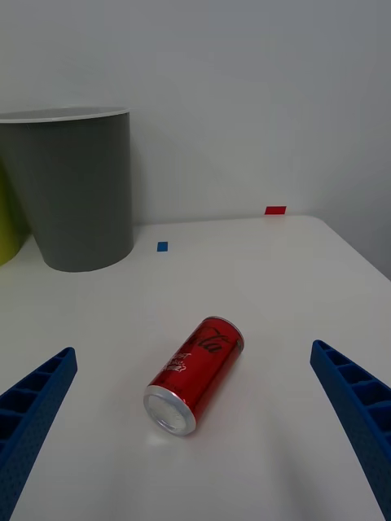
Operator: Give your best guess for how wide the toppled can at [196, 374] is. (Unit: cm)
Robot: 4.7 centimeters
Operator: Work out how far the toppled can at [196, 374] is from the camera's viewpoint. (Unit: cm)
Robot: 27.3 centimeters
